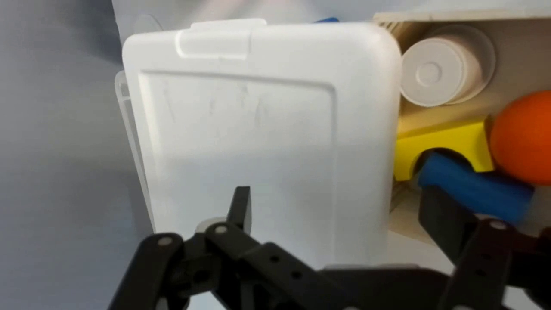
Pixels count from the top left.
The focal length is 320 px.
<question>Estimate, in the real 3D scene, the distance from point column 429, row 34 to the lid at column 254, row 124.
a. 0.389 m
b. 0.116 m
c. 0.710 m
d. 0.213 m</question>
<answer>b</answer>
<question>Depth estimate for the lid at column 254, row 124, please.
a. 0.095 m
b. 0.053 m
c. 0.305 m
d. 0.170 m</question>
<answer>d</answer>
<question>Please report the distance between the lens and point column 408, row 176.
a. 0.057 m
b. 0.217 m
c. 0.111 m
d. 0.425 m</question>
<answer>b</answer>
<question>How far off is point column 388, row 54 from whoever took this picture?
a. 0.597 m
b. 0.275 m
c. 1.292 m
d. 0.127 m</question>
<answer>d</answer>
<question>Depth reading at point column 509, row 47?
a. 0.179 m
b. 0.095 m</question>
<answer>a</answer>
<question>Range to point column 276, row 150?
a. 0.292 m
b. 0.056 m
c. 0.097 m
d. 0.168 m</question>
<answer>d</answer>
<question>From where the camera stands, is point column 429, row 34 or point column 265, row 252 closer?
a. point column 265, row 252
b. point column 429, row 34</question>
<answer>a</answer>
